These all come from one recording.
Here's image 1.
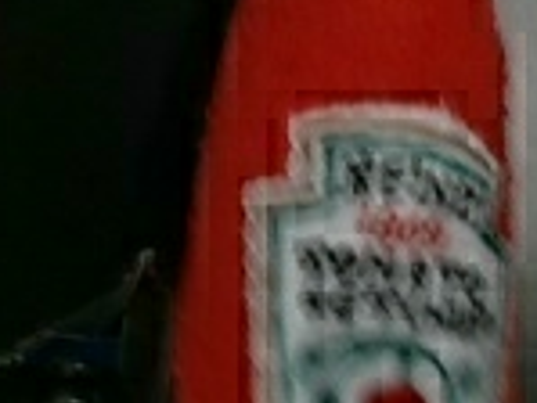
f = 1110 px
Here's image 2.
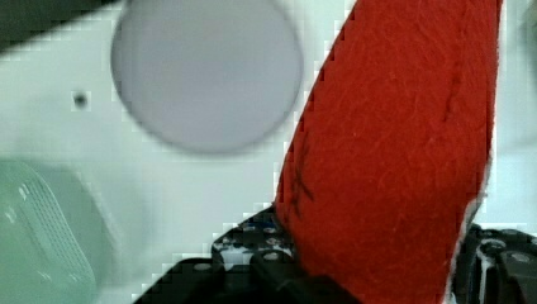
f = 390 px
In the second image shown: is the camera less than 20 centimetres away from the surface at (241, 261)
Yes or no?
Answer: Yes
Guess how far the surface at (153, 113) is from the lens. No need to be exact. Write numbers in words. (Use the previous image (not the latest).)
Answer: Thirty-two centimetres
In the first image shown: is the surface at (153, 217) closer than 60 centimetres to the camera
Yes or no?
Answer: Yes
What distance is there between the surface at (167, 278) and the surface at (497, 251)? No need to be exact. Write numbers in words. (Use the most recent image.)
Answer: Nine centimetres
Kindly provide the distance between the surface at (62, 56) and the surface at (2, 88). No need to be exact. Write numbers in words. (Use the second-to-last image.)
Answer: Two centimetres
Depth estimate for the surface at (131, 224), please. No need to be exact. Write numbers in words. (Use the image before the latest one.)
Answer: Thirty-two centimetres
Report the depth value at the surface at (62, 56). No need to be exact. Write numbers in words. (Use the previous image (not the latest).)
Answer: Thirty-two centimetres
